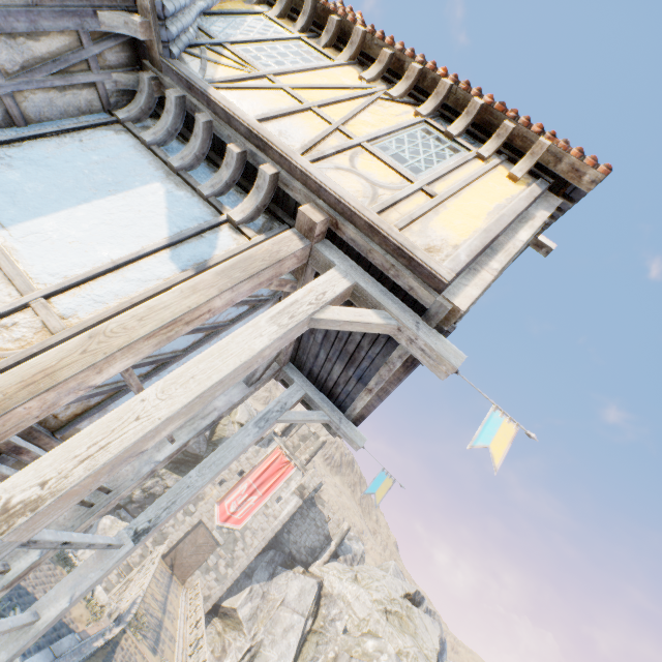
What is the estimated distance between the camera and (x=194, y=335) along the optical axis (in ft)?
11.7

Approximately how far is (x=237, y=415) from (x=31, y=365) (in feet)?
129

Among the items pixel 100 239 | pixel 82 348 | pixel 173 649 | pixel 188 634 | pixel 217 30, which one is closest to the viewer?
pixel 82 348

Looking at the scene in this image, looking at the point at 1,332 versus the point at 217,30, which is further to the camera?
the point at 217,30

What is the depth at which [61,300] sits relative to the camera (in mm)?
2549

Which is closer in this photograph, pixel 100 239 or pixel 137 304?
pixel 137 304

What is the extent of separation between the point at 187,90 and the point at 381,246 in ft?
9.41

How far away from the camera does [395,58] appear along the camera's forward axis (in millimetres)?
4793

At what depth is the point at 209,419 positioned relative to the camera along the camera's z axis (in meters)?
4.79

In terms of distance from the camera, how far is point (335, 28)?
16.4 ft

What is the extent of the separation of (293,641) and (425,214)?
3703 cm

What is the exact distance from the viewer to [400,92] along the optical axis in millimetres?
4641

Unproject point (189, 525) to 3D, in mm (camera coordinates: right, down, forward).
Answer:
(-12857, 17755, 30141)

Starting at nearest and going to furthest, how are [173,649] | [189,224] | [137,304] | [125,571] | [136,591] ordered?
[137,304] → [189,224] → [136,591] → [173,649] → [125,571]

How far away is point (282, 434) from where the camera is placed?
136 feet

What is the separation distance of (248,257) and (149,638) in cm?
1963

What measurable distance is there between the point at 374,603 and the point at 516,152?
39441mm

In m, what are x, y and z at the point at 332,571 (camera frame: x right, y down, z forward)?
(0.16, 24.70, 34.00)

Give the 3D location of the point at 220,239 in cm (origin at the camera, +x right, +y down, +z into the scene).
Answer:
(-109, -91, 328)

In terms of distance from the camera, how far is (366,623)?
1196 inches

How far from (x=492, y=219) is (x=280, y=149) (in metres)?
2.30

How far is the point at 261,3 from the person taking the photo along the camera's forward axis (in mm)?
5480

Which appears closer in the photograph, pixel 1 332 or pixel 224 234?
pixel 1 332
